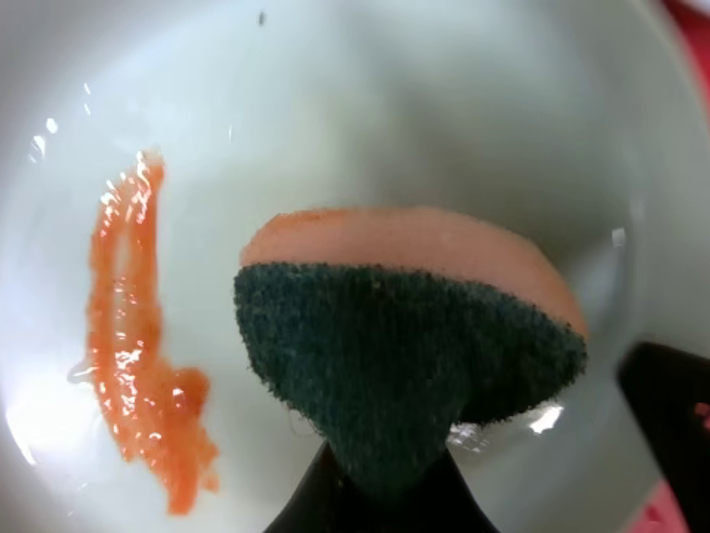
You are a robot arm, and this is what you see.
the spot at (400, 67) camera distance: 0.10 metres
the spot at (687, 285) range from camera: 0.12 metres
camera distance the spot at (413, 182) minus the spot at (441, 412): 0.04 metres
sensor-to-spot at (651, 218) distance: 0.12 metres
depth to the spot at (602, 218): 0.12 metres
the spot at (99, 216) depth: 0.10 metres
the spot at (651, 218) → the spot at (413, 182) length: 0.07 metres
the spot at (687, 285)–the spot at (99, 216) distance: 0.14 metres
